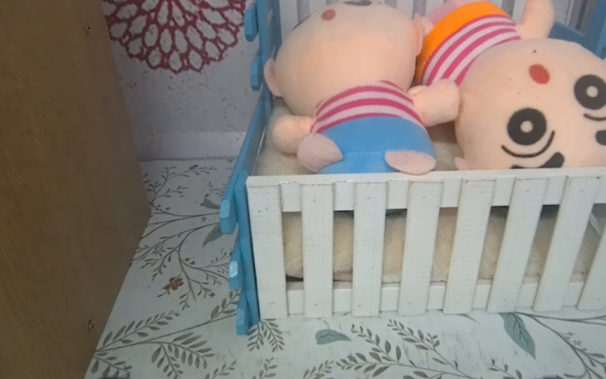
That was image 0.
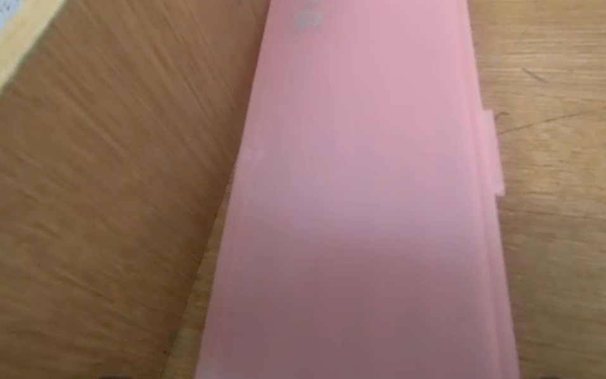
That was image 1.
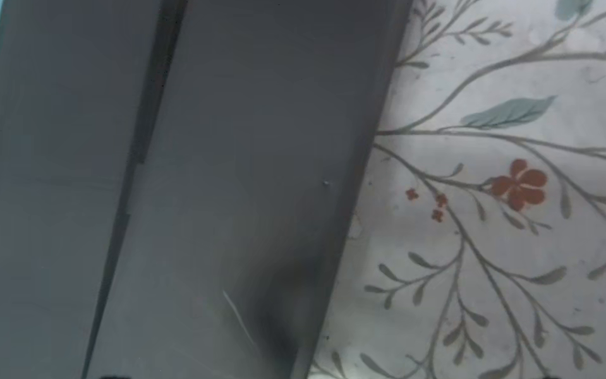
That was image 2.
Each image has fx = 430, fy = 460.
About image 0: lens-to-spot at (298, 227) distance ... 27 centimetres.
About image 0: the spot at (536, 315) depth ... 29 centimetres.
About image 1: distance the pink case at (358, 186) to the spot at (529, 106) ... 7 centimetres.
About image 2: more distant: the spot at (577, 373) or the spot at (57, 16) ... The spot at (57, 16).
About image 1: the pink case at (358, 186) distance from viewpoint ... 11 centimetres.
